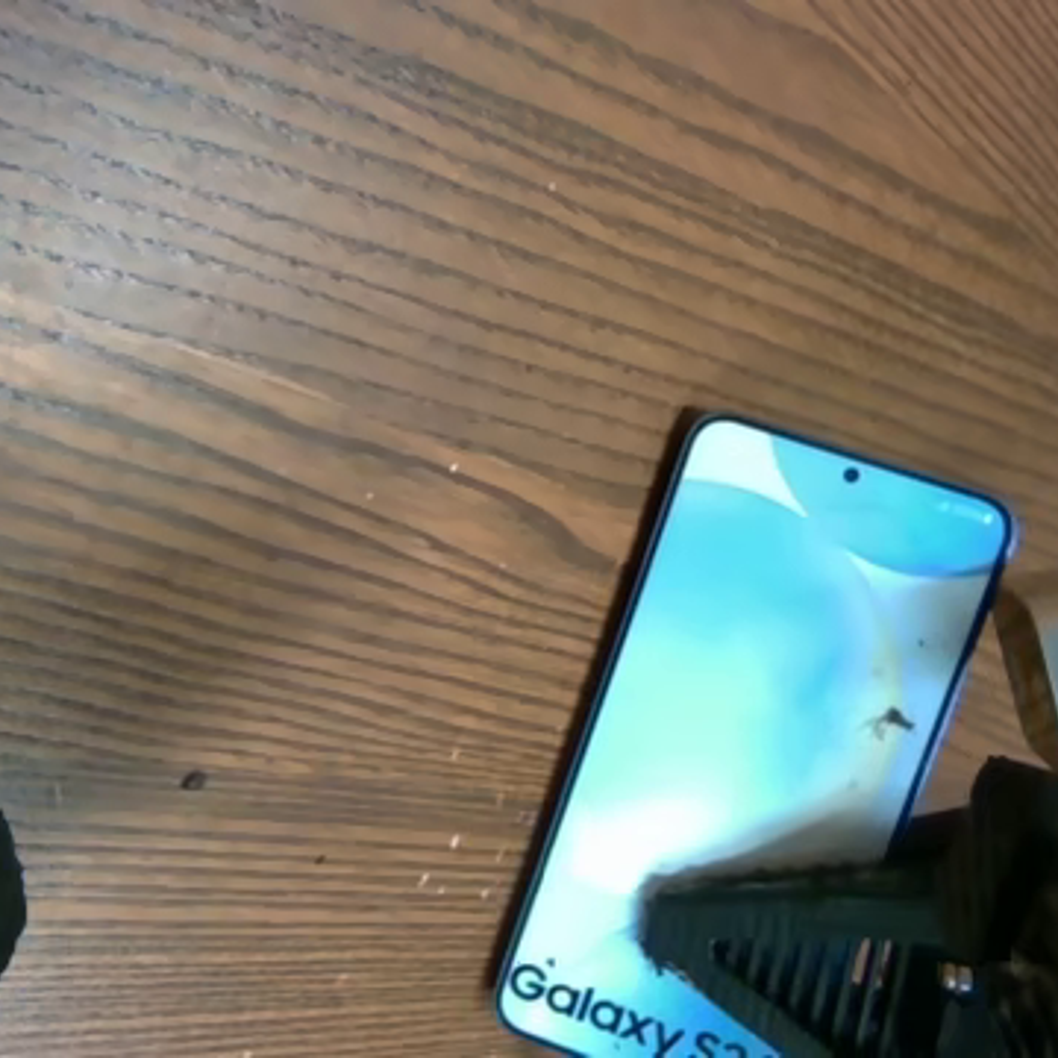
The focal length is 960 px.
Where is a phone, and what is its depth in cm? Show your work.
Location: (824, 556)
Edge pixels: (592, 709), (903, 818)
Size in the image = √((903 - 592)² + (818 - 709)²) = 330 px
Physical size ≈ 7.9 cm
Depth = focal length × physical size / size in the image = 960 × 7.9 / 330 = 23.0 cm
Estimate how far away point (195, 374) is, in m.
0.158
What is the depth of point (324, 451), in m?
0.175
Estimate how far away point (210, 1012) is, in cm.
19.2
